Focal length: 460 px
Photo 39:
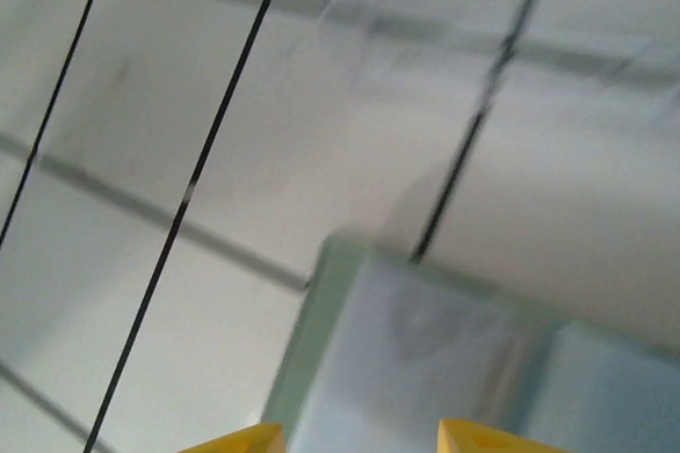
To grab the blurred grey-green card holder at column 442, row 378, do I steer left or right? right
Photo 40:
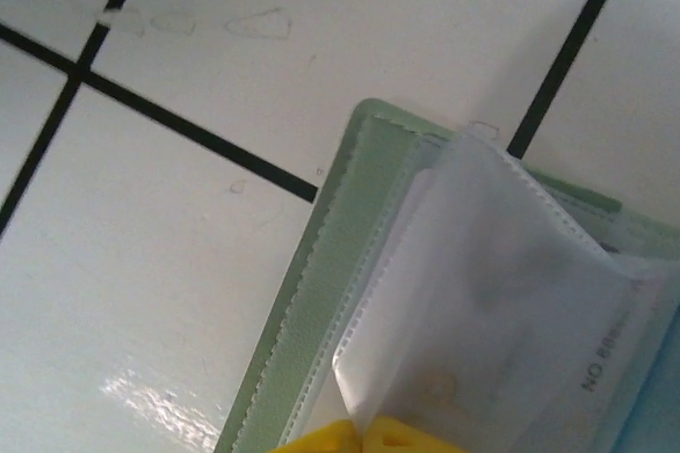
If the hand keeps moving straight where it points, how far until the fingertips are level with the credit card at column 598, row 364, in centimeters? 0.8
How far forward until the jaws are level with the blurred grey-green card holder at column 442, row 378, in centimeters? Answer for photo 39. 4.2
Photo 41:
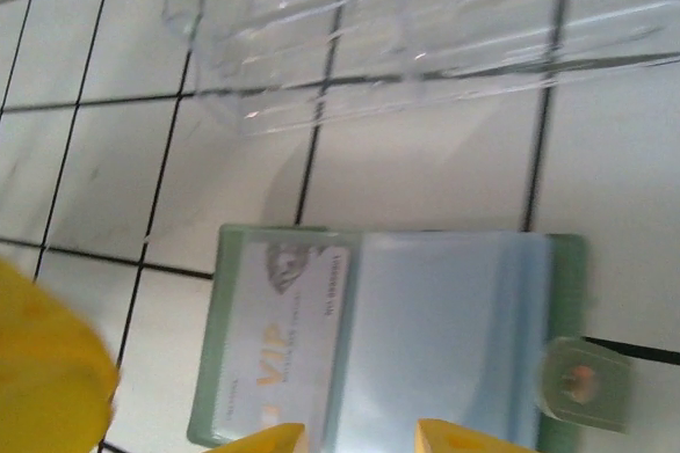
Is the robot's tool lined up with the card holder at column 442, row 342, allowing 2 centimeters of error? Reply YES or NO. NO
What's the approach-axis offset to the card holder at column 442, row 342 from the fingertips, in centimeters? 6.6
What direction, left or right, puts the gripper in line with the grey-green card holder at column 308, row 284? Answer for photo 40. left
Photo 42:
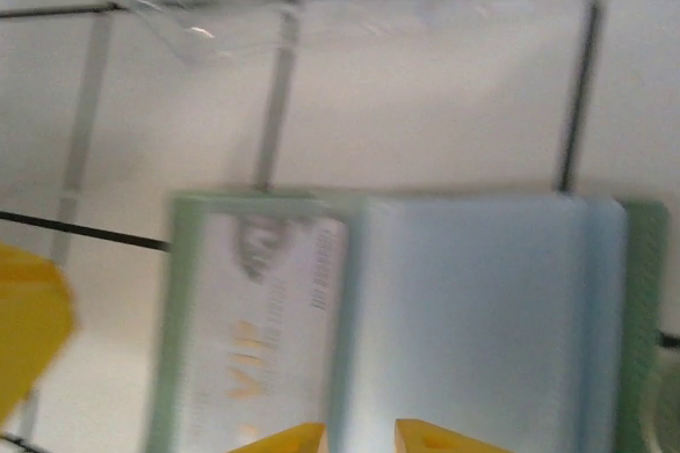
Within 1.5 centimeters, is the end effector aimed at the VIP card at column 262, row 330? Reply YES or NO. NO
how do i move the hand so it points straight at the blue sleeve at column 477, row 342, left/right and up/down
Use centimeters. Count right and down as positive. (3.2, -0.2)
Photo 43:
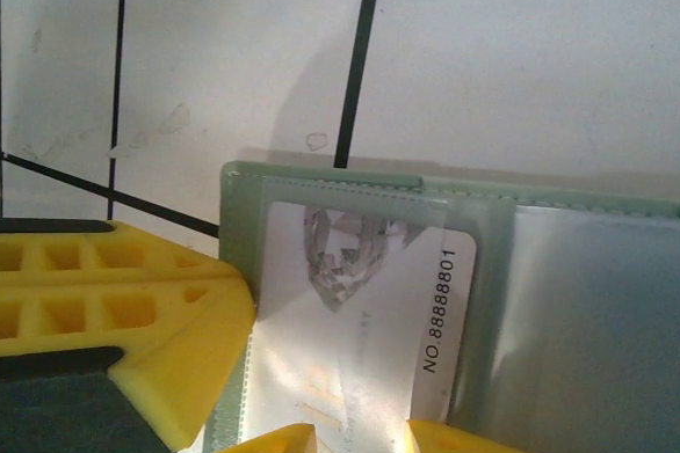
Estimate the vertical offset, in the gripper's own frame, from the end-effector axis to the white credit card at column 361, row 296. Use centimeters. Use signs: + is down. -2.3
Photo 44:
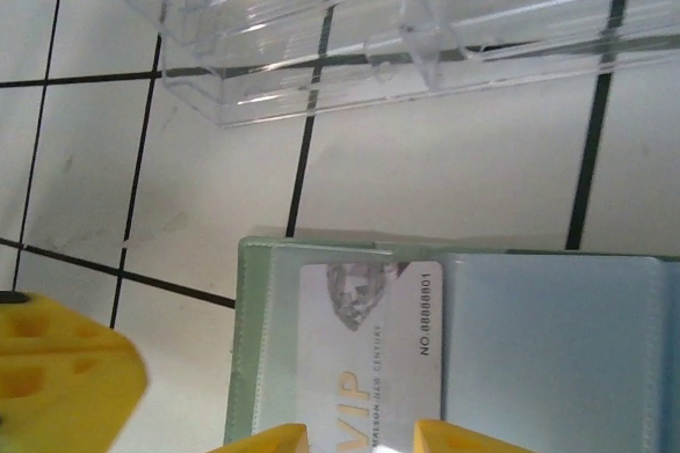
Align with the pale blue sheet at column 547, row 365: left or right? right
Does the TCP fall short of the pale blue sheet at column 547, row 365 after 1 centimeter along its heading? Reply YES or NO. YES
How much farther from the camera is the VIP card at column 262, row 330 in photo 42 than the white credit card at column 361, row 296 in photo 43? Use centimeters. 4.9
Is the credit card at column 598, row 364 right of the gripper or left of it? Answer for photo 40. right
